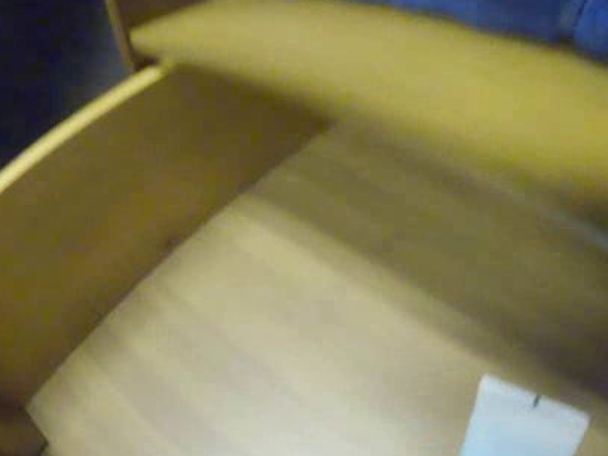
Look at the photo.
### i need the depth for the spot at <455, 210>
24.7 centimetres

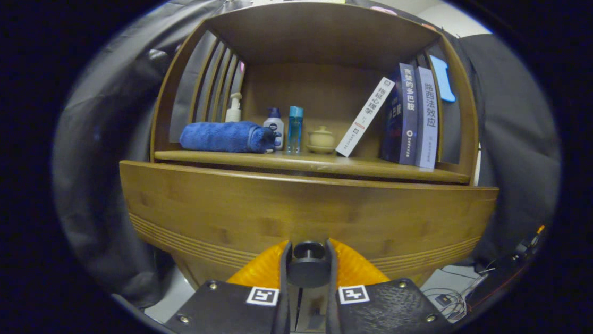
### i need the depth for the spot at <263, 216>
14.0 centimetres

